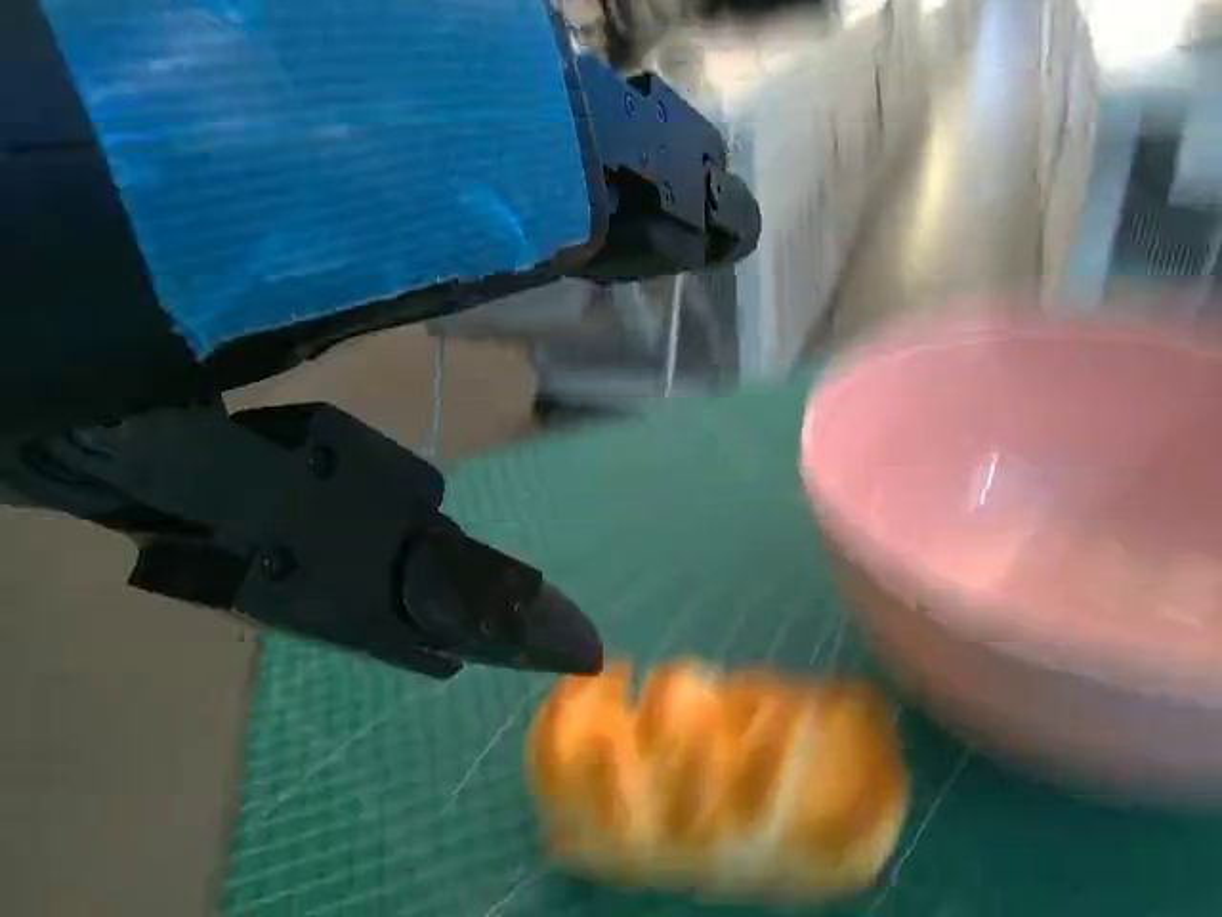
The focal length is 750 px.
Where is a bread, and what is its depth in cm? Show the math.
Location: (736, 784)
Endpoints: (527, 756), (906, 804)
Size in the image = sqrt((906 - 527)**2 + (804 - 756)**2) = 382 px
Physical size ~ 11.0 cm
Depth = focal length * physical size / size in the image = 750 * 11.0 / 382 = 21.6 cm
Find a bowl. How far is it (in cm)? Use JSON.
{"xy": [1012, 472], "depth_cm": 32.2}
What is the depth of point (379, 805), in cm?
26.3
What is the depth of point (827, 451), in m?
0.265
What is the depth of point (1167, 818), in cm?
22.5
